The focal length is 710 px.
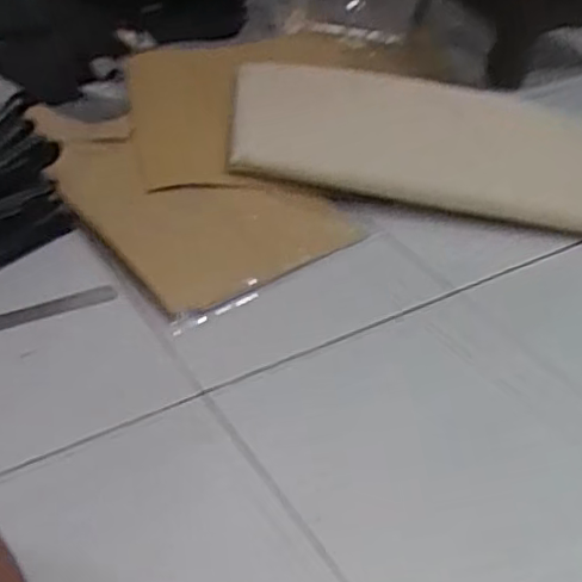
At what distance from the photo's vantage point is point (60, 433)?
740mm

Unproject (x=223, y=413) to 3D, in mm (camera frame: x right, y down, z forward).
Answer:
(-75, 135, 779)

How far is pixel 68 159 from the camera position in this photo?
3.573 feet

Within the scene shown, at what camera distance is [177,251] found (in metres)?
1.039

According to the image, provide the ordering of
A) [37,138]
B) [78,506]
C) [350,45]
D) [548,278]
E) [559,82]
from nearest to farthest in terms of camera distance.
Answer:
[78,506], [37,138], [548,278], [350,45], [559,82]

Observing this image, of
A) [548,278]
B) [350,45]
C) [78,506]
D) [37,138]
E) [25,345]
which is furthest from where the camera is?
[350,45]

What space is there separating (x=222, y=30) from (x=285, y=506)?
1.174m

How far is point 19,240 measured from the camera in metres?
0.918

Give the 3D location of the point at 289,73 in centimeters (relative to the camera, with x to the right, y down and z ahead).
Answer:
(-0.5, -35.4, 119.7)

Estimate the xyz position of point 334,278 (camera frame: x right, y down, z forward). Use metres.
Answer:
(0.060, -0.017, 1.004)

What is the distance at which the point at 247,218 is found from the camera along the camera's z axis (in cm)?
104.2

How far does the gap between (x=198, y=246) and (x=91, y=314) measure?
215 mm

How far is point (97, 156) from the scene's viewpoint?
108.5 centimetres

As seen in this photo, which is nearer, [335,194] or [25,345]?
[25,345]

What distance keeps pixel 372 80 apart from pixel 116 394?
0.698 meters

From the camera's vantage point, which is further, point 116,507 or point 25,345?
point 25,345

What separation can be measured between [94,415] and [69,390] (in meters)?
0.050

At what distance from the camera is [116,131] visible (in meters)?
1.183

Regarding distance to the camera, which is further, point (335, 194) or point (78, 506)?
point (335, 194)

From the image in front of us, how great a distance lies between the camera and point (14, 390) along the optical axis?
777 mm

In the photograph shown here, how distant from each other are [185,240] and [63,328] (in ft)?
0.801

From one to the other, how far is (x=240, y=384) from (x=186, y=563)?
0.743 feet

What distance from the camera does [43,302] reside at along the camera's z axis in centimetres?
89.1
